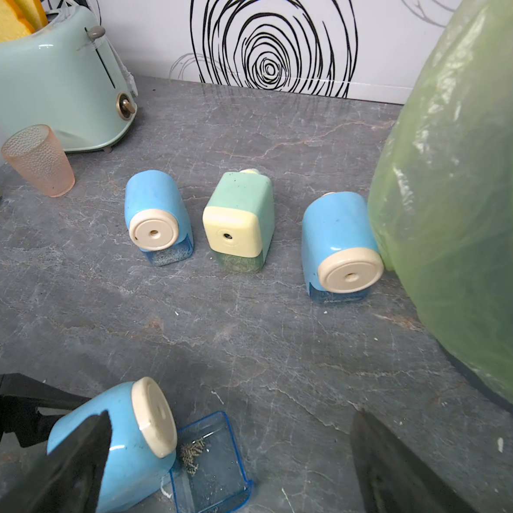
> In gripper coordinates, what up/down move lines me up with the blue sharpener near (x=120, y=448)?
Down: 0.081 meters.
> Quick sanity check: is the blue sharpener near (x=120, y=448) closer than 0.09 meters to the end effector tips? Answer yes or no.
No.
